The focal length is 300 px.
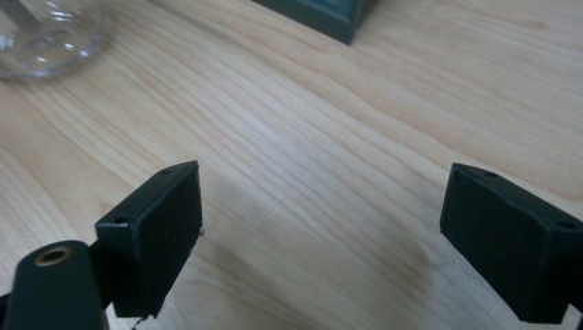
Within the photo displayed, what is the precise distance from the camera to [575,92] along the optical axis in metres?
0.148

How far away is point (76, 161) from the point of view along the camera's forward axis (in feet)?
0.425

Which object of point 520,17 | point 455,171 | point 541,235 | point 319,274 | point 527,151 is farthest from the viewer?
point 520,17

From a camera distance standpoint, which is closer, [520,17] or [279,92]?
[279,92]

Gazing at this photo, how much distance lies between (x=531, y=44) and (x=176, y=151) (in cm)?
19.7

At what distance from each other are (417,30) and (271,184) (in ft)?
0.419

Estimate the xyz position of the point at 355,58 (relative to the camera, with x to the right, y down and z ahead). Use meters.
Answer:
(0.035, -0.057, 0.160)

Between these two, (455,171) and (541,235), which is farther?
(455,171)

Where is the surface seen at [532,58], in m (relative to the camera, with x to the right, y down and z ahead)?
(0.130, -0.057, 0.160)

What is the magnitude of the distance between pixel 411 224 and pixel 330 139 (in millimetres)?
49

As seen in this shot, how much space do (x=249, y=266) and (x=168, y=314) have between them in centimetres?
3.1

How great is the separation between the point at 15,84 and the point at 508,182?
0.711 ft

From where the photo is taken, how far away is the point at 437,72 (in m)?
0.155

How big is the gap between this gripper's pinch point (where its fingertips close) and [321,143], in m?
0.026

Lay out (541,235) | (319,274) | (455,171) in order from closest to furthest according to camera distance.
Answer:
1. (541,235)
2. (455,171)
3. (319,274)

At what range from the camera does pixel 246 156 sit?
0.130 meters

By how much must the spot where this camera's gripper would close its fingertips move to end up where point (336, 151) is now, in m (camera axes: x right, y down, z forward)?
(0.011, -0.012, 0.019)

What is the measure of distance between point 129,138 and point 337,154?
9.4 cm

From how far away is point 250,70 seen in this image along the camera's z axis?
15.6 cm

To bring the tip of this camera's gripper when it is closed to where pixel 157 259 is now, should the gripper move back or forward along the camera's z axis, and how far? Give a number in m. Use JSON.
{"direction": "back", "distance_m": 0.044}

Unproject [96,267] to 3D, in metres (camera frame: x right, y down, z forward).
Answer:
(-0.040, 0.021, 0.061)

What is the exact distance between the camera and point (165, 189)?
0.240 feet

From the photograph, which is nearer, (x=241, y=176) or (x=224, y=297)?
(x=224, y=297)

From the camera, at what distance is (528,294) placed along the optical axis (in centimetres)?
6.5

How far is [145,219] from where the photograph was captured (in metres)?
0.063

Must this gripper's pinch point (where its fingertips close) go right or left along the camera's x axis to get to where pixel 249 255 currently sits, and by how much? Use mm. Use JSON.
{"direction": "left", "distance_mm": 24}

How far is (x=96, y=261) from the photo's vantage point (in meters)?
0.063
